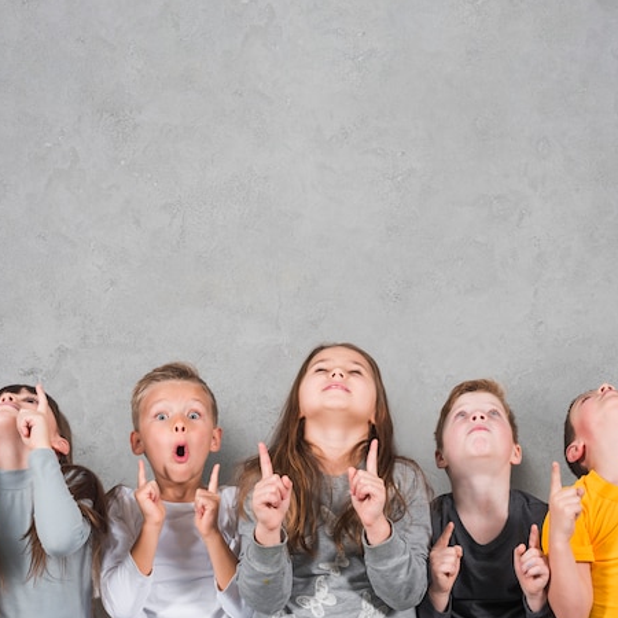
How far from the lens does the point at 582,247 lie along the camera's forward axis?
2.67m

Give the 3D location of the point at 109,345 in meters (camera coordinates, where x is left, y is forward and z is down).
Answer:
(0.44, 2.61, 0.08)

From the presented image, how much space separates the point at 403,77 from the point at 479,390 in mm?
765

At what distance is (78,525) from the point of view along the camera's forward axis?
213 centimetres

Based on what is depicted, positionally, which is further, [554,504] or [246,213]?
[246,213]

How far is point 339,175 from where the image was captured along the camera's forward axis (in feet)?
8.76

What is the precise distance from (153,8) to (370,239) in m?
0.72

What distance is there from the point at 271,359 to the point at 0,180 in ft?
2.35

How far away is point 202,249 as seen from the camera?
2.64m

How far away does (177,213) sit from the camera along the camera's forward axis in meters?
2.64

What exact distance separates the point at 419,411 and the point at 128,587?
0.78 meters

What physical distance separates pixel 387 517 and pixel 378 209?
0.77 metres

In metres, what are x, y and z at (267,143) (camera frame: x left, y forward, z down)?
(0.09, 2.66, -0.37)

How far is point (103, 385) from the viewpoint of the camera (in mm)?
2608

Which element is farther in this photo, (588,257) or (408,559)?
(588,257)

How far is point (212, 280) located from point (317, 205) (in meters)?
0.29

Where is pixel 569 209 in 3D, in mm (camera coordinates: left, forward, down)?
(-589, 2678, -225)

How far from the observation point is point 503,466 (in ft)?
7.60

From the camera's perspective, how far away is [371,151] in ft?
8.77

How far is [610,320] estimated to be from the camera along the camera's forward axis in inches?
105
